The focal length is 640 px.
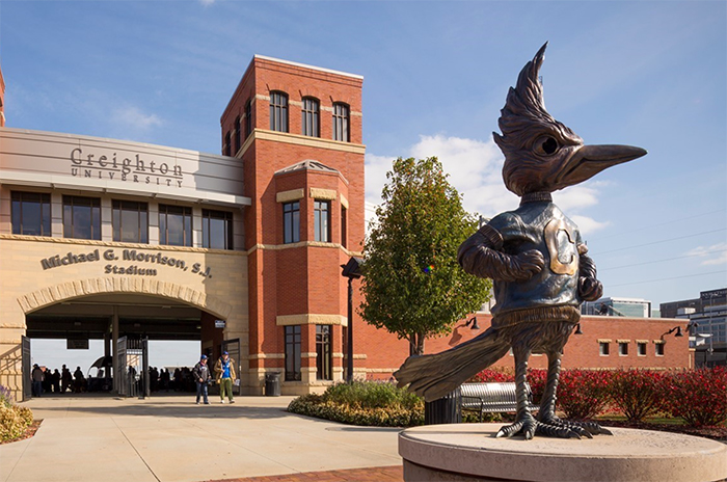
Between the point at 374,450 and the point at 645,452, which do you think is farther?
the point at 374,450

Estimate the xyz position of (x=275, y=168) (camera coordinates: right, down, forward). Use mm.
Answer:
(-3845, -3163, 27844)

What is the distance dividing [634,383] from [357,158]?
18.7 metres

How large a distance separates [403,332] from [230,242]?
1397 cm

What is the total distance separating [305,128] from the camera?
29.1 m

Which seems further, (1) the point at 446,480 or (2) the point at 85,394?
(2) the point at 85,394

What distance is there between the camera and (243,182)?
28.9m

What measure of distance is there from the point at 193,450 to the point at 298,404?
23.4ft

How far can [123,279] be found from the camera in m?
25.6

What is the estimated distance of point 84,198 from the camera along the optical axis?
25922 mm

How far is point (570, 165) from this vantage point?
19.6ft

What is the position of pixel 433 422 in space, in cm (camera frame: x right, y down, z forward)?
(101, 261, 914)

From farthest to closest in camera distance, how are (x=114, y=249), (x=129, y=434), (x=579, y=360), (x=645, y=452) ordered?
(x=579, y=360)
(x=114, y=249)
(x=129, y=434)
(x=645, y=452)

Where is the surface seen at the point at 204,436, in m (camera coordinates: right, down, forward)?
(-2.88, 3.53, 11.47)

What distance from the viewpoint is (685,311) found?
77.8 meters

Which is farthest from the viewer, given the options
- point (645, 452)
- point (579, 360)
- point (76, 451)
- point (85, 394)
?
point (579, 360)

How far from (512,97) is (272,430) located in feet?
29.0

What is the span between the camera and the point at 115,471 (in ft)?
26.8

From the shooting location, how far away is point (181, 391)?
32.0 metres

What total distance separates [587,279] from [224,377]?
16.3m

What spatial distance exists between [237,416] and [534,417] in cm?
1093

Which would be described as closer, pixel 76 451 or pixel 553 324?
pixel 553 324

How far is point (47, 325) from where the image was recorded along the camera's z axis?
40.1 metres
